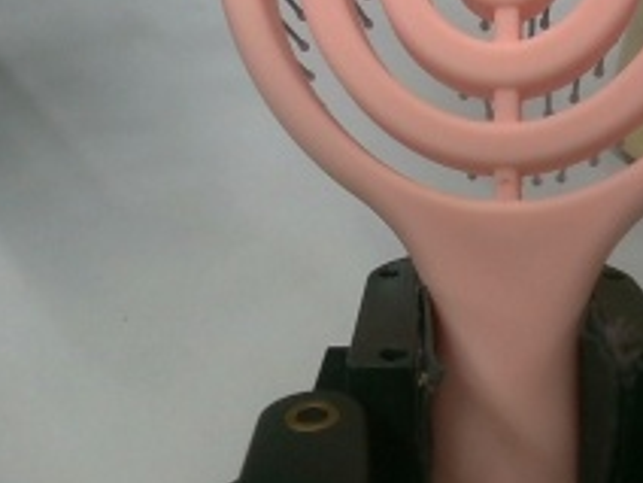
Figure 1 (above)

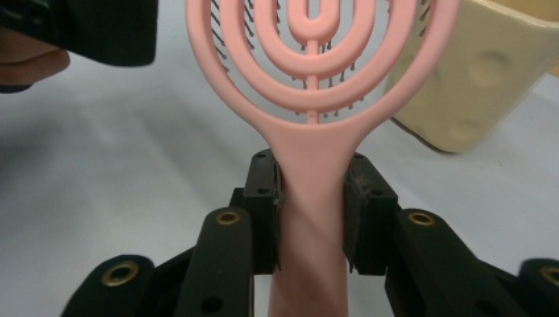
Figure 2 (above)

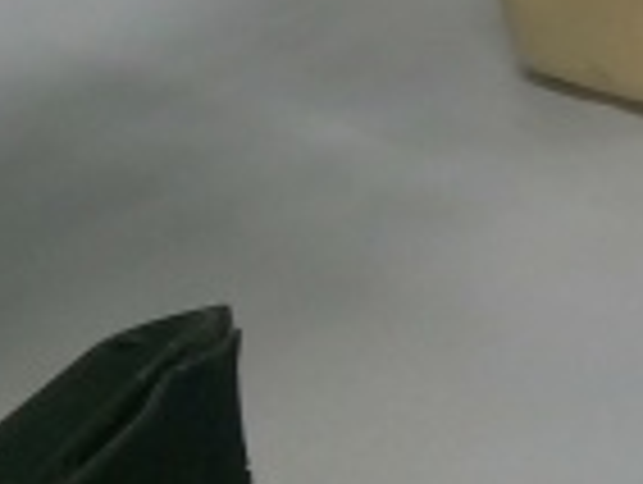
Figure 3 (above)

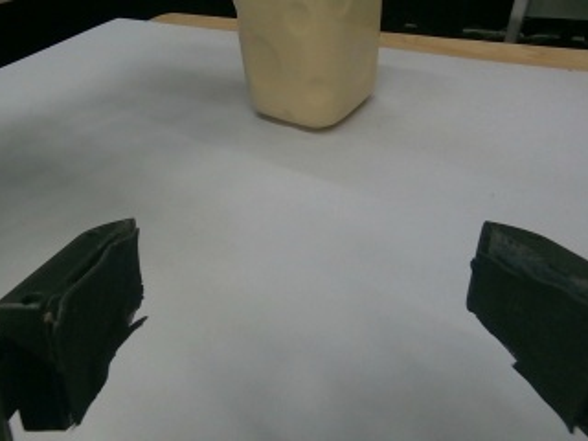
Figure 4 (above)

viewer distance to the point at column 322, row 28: 24.4 centimeters.
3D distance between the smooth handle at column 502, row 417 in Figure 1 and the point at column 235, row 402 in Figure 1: 13.6 centimeters.
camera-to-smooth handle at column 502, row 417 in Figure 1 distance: 8.2 centimeters.
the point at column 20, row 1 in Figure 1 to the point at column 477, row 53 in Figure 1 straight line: 33.8 centimeters.
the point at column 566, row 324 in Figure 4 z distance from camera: 7.2 centimeters.
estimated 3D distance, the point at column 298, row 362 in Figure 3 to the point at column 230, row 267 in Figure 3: 4.9 centimeters.
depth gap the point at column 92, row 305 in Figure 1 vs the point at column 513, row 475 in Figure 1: 15.5 centimeters.
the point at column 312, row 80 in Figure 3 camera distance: 36.9 centimeters.
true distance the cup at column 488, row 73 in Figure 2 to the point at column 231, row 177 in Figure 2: 17.7 centimeters.
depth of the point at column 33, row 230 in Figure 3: 33.4 centimeters.
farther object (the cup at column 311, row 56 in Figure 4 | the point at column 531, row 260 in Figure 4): The cup at column 311, row 56 in Figure 4.
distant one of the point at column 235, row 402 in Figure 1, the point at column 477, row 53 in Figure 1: The point at column 235, row 402 in Figure 1.
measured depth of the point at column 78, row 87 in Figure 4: 41.2 centimeters.
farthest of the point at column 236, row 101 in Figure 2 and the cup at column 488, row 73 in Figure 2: The cup at column 488, row 73 in Figure 2.
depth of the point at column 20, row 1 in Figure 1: 35.9 centimeters.
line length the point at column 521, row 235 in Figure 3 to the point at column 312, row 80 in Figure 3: 12.9 centimeters.
